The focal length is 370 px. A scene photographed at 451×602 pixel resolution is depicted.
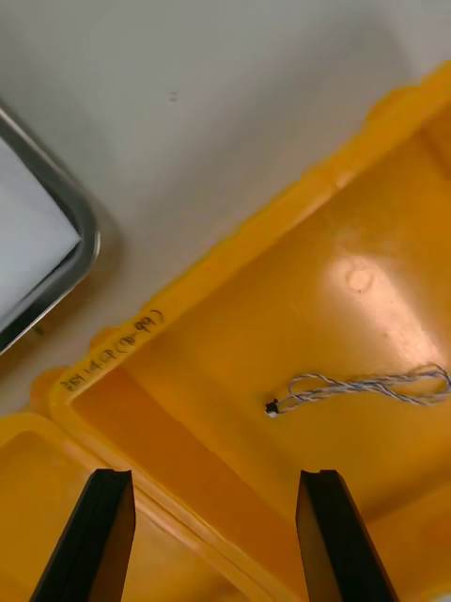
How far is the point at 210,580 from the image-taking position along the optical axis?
15.32 inches

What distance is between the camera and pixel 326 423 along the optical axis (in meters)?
0.313

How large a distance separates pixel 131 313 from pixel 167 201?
8.7 cm

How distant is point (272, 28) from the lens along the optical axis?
209 mm

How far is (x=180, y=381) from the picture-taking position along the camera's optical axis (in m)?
0.297

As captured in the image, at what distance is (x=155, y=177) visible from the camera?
0.787 ft

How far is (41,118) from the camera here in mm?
227

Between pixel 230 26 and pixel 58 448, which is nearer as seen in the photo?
pixel 230 26

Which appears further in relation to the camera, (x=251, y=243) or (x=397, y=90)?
(x=397, y=90)

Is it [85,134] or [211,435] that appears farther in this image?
[211,435]

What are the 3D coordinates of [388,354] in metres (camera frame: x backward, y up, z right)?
(-0.289, -0.042, 0.134)

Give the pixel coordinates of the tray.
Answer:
[66,249]

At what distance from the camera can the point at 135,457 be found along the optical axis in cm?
24.8

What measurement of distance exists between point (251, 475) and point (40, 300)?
234 mm

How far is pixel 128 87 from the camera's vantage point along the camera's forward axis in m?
0.220

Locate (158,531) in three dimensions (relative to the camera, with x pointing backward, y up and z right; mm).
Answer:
(-358, -225, -58)

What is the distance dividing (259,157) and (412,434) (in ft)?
0.866

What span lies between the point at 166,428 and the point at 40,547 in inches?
8.26
